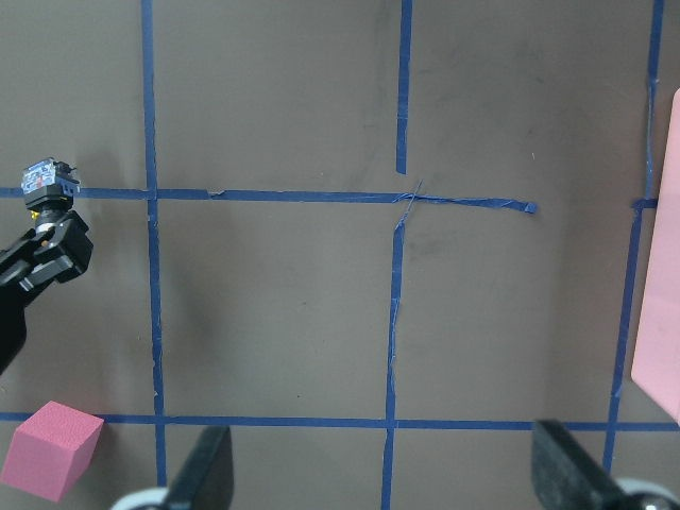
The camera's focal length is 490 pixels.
- how far forward must the claw go to be level with the pink cube at (53, 445)
[A] 17.4 cm
[B] 28.2 cm
- [B]
- From the wrist camera, does the pink cube at (53, 445) show up left or right of the gripper?
[A] left
[B] right
- [A]
- What vertical offset, in the gripper frame, lies between the pink cube at (53, 445) and the gripper's approach axis?
[A] 15.0 cm up
[B] 15.0 cm down
- [B]
